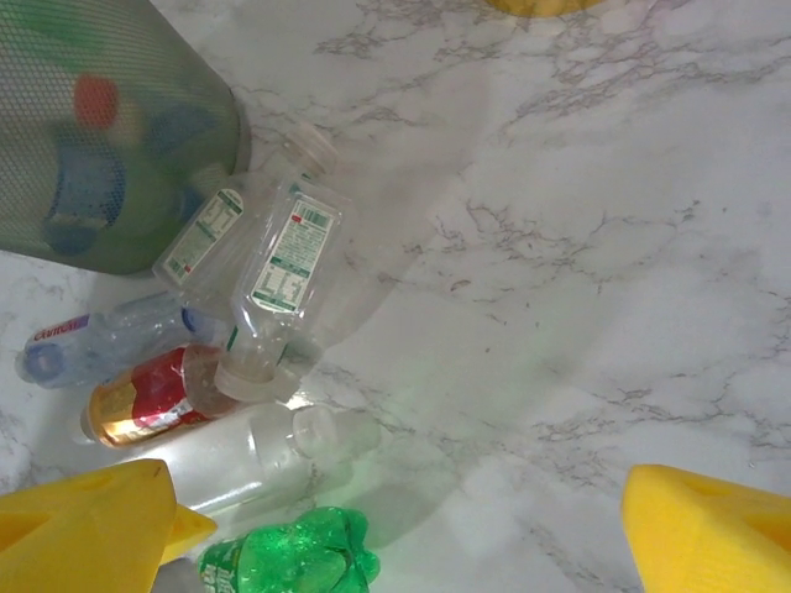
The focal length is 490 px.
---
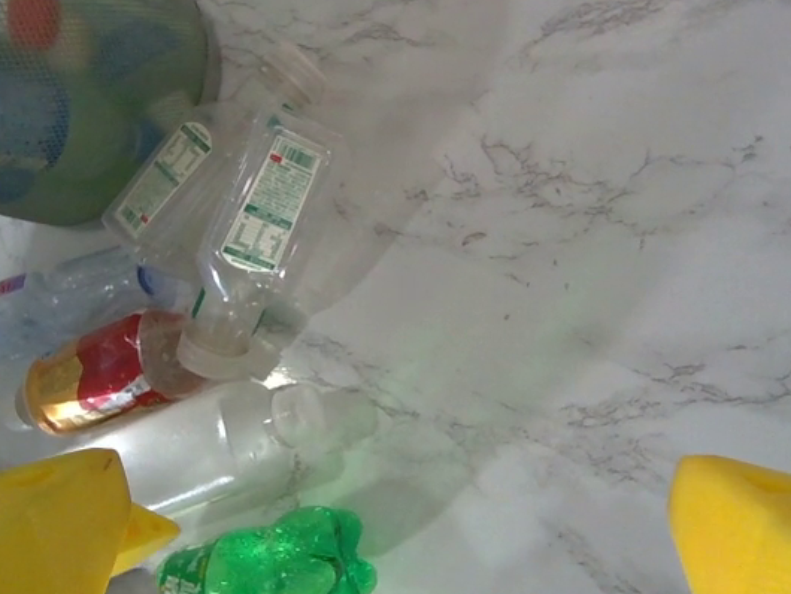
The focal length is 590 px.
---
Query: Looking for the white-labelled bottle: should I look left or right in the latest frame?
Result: Left.
